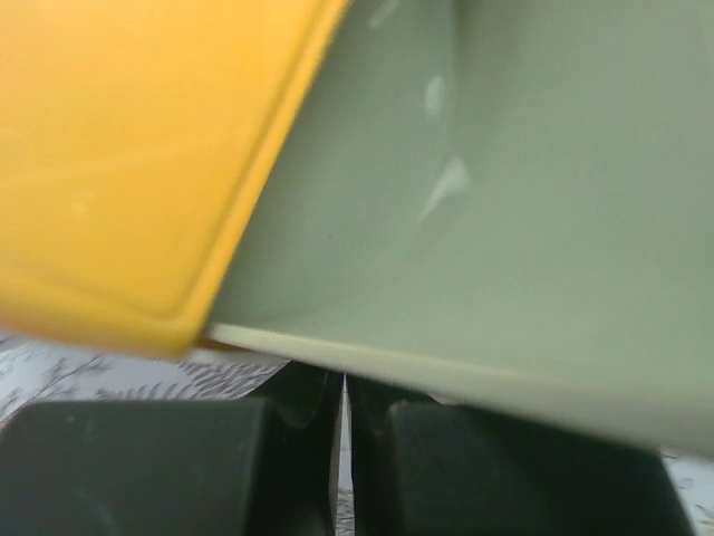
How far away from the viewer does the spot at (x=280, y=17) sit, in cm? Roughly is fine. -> around 13 cm
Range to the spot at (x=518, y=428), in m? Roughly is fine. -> around 0.03 m
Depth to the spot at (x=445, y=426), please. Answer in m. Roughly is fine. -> around 0.03 m
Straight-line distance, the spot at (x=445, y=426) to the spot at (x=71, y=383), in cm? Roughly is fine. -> around 27 cm
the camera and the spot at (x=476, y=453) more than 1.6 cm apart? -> yes
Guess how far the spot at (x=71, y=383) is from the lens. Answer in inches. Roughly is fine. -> around 9 in
